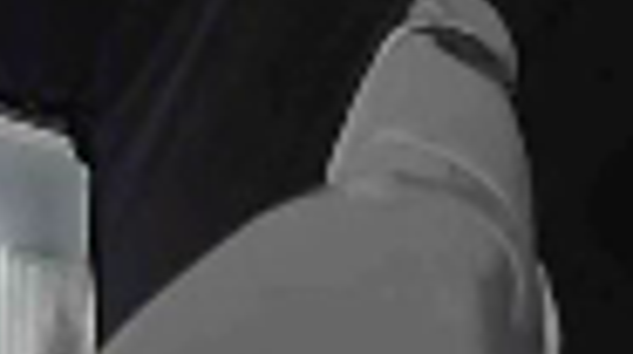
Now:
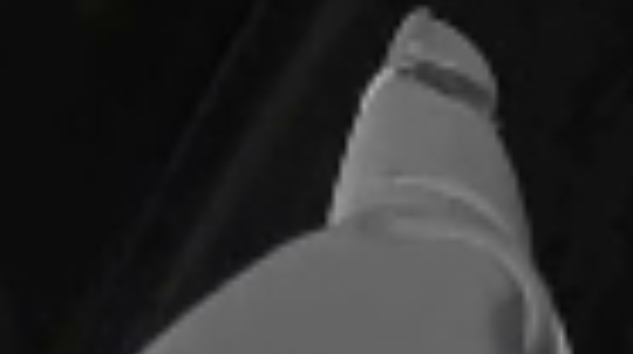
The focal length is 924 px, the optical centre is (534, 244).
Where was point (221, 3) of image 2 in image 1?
out of view
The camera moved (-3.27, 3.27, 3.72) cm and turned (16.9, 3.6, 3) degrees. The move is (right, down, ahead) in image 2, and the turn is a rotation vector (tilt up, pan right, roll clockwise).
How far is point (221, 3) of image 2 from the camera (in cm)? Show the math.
Match in image 1: out of view, so can't triangulate
Depth by eye ≈ 120.6 cm
